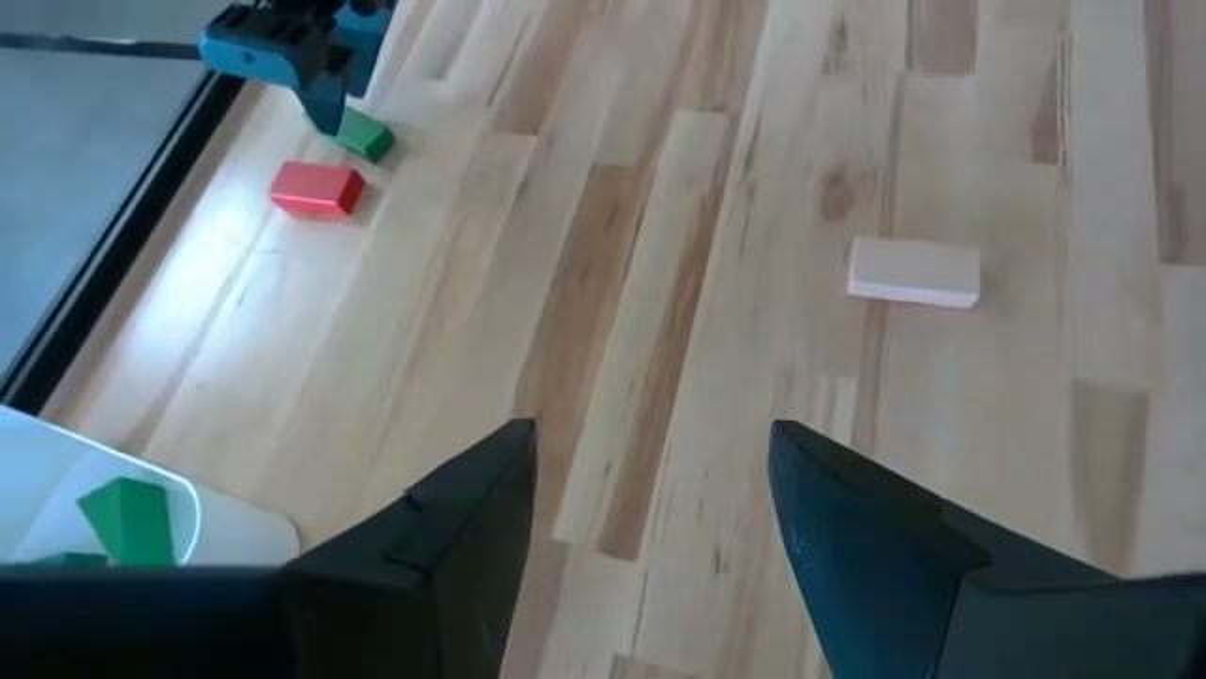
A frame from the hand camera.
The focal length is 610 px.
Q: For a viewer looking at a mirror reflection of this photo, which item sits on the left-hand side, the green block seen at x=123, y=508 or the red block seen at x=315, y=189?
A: the red block
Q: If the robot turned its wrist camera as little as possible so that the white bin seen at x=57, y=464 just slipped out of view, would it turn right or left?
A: right
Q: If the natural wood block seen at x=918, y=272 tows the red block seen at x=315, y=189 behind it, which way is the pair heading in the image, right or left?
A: right
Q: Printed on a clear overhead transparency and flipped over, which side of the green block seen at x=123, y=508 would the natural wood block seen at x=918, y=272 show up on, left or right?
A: left
